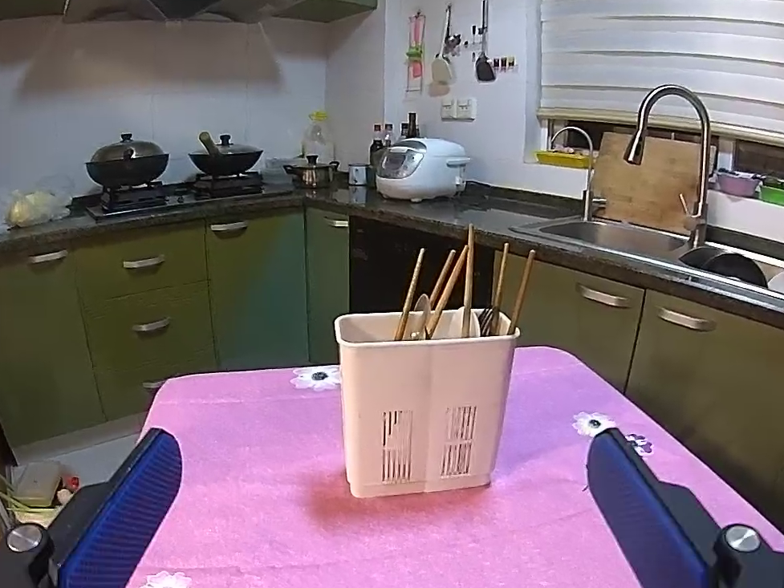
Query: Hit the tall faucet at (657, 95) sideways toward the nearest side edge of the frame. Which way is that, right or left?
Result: right
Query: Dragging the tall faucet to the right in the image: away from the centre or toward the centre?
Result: away from the centre
